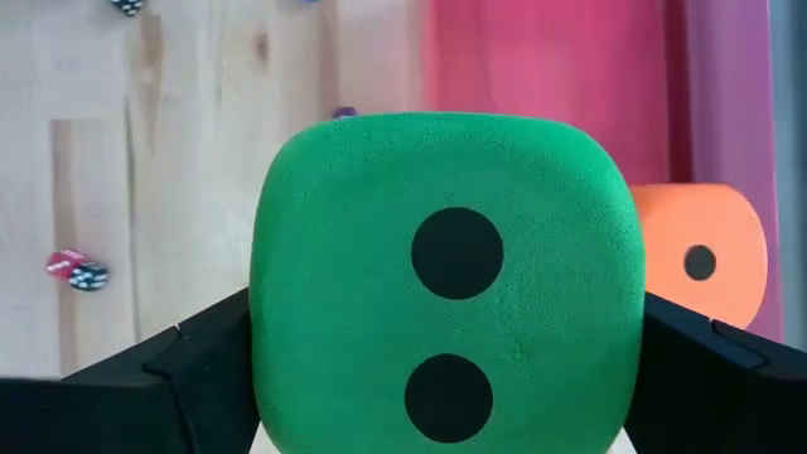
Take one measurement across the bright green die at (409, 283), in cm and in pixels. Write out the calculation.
True size: about 7.2 cm
Endpoints: (251, 283), (643, 283)
Size in the image = 643 - 251 = 392 px
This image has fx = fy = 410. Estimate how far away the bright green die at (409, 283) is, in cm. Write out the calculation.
Distance from the camera = focal length * true size / size in the image = 410 * 7.2 / 392 = 7.5 cm
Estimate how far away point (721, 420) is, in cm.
6.3
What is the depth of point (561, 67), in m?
0.278
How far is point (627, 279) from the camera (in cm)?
7.4
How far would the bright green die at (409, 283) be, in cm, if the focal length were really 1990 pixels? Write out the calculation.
Distance from the camera = focal length * true size / size in the image = 1990 * 7.2 / 392 = 36.6 cm
